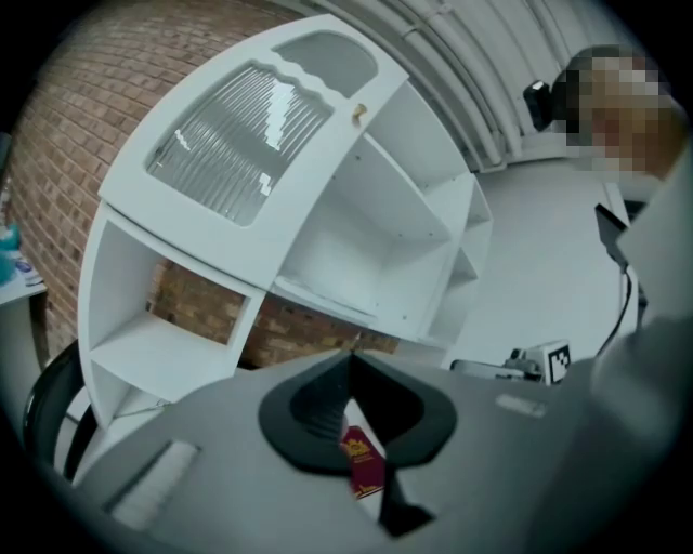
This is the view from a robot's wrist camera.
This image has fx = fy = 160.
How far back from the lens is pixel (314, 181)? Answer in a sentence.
Seen from the camera, pixel (314, 181) lies at a depth of 0.211 metres.

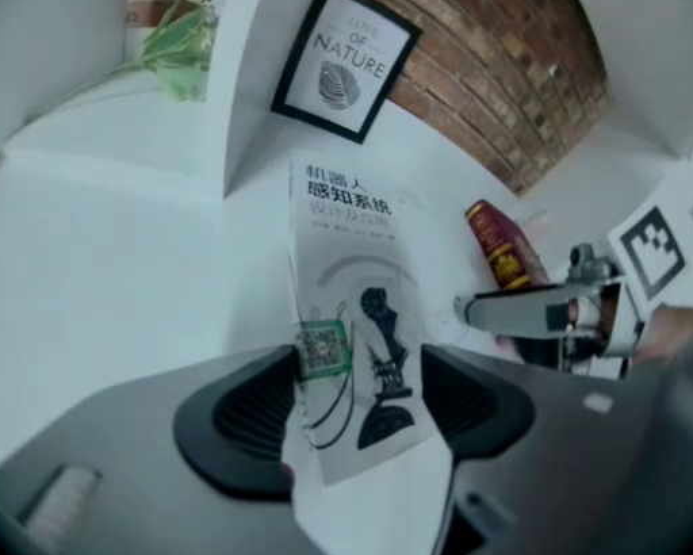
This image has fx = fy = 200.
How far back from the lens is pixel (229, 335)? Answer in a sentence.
Seen from the camera, pixel (229, 335) lies at a depth of 0.099 metres.

